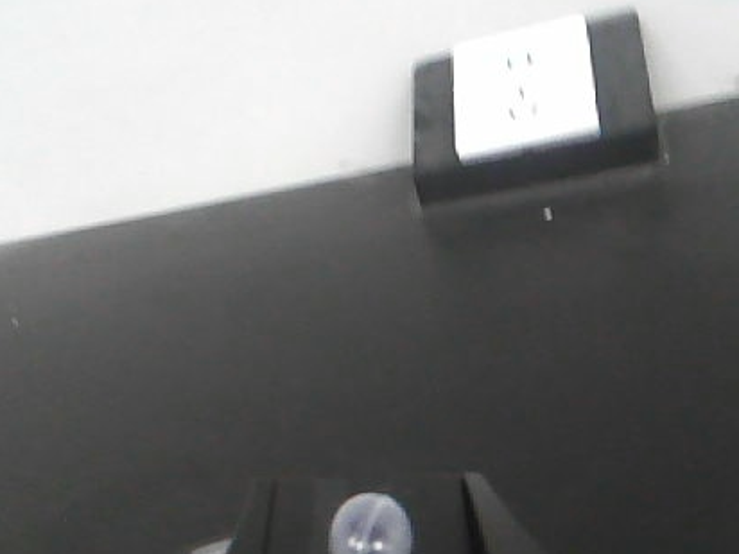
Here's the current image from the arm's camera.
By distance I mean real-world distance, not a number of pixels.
point (305, 171) to point (289, 418) dist: 306 millimetres.
measured depth of point (332, 307): 484 millimetres.
proximity winner point (167, 325) vs point (305, 171): Point (167, 325).
greater camera distance (point (250, 540), point (289, 418)): Point (289, 418).
point (576, 24) depth from viewpoint: 559 millimetres.
sensor-to-point (201, 467) distance: 390 millimetres.
